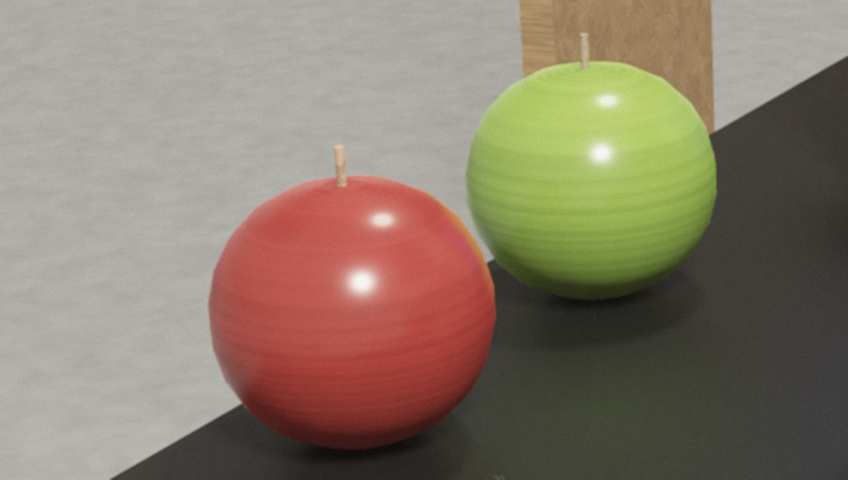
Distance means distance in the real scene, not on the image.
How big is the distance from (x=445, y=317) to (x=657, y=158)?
0.119 metres

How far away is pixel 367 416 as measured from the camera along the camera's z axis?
564 mm

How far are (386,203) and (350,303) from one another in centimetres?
3.1

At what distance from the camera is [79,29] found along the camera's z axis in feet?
17.735

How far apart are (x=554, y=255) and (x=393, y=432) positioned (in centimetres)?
10.9

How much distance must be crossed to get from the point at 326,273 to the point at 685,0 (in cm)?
197.9

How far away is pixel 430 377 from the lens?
1.850ft

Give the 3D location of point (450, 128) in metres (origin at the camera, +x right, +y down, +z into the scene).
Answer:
(0.051, -0.213, 4.332)

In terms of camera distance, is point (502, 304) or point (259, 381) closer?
point (259, 381)

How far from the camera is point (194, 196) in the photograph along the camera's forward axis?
157.71 inches

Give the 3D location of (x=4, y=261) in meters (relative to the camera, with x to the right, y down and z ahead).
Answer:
(-0.688, 0.035, 3.718)

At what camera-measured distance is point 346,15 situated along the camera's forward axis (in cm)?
536.3

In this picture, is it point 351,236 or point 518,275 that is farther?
point 518,275

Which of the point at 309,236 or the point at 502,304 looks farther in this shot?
the point at 502,304

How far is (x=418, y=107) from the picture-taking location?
4.499m

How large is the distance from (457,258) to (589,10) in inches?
69.50

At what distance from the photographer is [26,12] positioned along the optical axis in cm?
563.7

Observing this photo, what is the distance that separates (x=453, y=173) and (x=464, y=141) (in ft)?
0.688

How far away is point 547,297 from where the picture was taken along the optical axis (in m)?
0.694

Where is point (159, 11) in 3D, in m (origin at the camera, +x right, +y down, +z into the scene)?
(-0.647, -0.559, 5.545)

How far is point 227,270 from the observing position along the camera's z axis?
0.574 m
